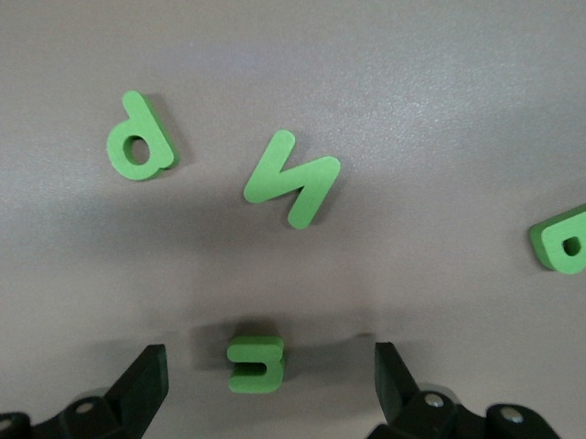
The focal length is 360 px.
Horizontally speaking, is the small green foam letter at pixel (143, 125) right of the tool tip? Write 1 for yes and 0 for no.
0
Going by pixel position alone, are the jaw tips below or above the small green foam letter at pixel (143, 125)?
below
